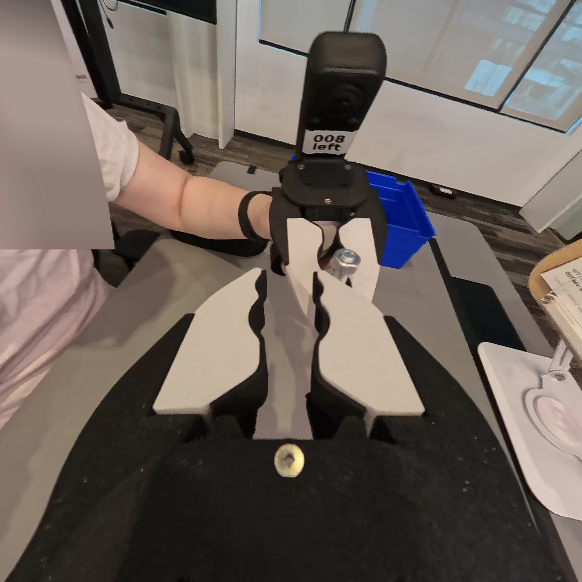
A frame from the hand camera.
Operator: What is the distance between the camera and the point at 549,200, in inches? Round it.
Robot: The point at 549,200 is at a depth of 99in.
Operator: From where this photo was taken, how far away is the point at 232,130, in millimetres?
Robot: The depth of the point at 232,130 is 2567mm.
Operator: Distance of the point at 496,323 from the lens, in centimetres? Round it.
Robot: In camera coordinates, the point at 496,323 has a depth of 47cm.
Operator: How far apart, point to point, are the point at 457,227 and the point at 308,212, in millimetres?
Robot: The distance of the point at 457,227 from the point at 308,212 is about 686mm.
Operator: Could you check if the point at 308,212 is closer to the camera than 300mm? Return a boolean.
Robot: true
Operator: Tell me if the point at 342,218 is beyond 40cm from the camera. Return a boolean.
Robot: false
